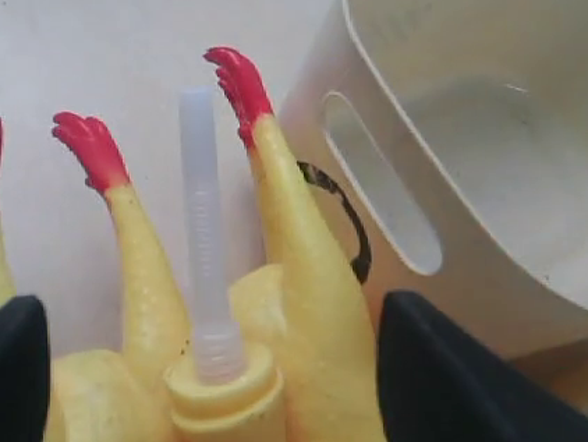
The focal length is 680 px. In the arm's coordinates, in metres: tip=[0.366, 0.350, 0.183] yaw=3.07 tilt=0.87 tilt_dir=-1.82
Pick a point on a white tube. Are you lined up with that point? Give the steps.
White tube: pixel (201, 216)
Where the gripper would land if lowered vertically: (122, 433)
Gap right in the image ≈ 0.017 m
Gap up in the image ≈ 0.063 m
Image right, in the arm's axes = (cos(yaw), sin(yaw)) = (cos(3.07), sin(3.07)) = (-0.997, 0.072)
Image up, in the arm's axes = (-sin(yaw), cos(yaw)) = (-0.072, -0.997)
Move = gap right · image right + gap up · image up = 0.017 · (-0.997, 0.072) + 0.063 · (-0.072, -0.997) = (-0.021, -0.062) m
Target = tip + move = (0.366, 0.350) + (-0.021, -0.062) = (0.345, 0.288) m
Distance to move = √((-0.021)² + (-0.062)²) = 0.065 m
Lined up (within 0.02 m)? 0.065 ≥ 0.02, so no
